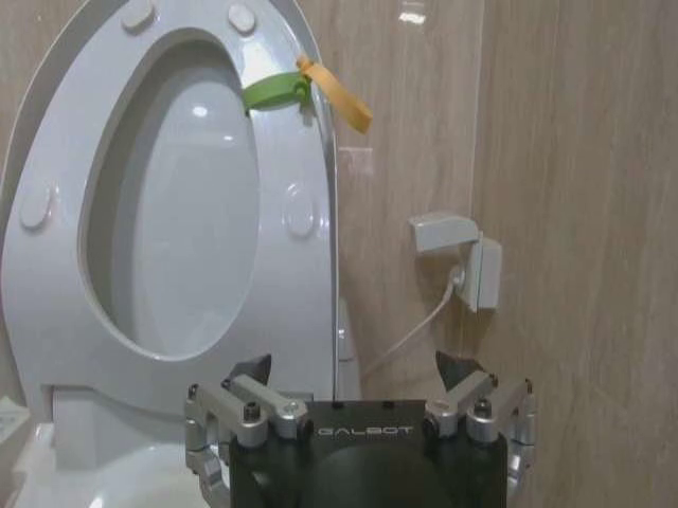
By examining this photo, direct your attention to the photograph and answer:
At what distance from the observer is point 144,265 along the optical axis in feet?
1.47

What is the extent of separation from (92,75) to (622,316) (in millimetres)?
636

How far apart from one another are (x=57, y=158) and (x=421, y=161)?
0.61 metres

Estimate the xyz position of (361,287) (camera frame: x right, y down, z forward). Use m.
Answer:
(0.043, 0.049, 0.761)

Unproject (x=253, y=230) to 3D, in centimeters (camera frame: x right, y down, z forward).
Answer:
(-11.6, -2.7, 45.3)

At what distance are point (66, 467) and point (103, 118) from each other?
324 mm

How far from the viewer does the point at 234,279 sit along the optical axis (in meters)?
0.46

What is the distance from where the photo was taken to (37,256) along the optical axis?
37.4 cm

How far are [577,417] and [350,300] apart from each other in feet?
1.46

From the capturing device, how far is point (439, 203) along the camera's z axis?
0.74 m

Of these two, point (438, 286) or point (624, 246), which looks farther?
point (438, 286)

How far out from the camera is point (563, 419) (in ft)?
1.48

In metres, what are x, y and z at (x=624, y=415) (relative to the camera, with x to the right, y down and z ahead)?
(0.293, 0.123, 0.354)

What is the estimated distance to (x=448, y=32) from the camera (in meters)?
0.72

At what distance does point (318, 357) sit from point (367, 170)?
423 millimetres

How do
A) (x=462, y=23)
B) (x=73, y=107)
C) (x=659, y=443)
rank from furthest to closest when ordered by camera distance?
(x=462, y=23) → (x=73, y=107) → (x=659, y=443)

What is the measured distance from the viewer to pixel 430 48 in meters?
0.72

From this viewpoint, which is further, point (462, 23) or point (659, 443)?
point (462, 23)

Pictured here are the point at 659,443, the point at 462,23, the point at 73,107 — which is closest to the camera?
the point at 659,443

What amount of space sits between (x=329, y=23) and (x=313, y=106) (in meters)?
0.38

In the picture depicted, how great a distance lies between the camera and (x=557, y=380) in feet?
1.51

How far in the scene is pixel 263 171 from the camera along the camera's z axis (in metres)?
0.39

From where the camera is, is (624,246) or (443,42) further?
(443,42)
